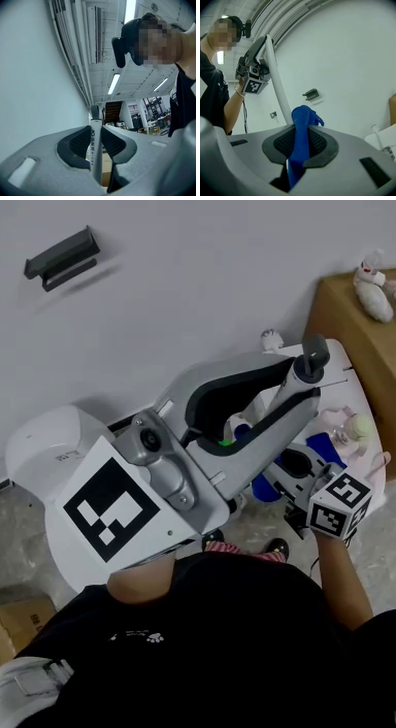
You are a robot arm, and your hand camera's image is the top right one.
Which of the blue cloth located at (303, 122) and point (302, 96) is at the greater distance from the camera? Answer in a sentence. Checking the blue cloth located at (303, 122) against point (302, 96), the farther from the camera turns out to be point (302, 96).
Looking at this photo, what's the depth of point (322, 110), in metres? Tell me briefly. The z-distance from the camera to point (322, 110) is 0.674 metres.
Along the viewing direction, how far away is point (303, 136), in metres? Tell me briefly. The z-distance from the camera to point (303, 136) is 0.088 metres.
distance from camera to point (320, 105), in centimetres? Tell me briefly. Point (320, 105) lies at roughly 68.8 centimetres from the camera.
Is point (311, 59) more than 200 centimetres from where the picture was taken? no
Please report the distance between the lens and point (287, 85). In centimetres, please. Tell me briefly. Along the camera's viewing axis, point (287, 85) is 103.5 centimetres out.
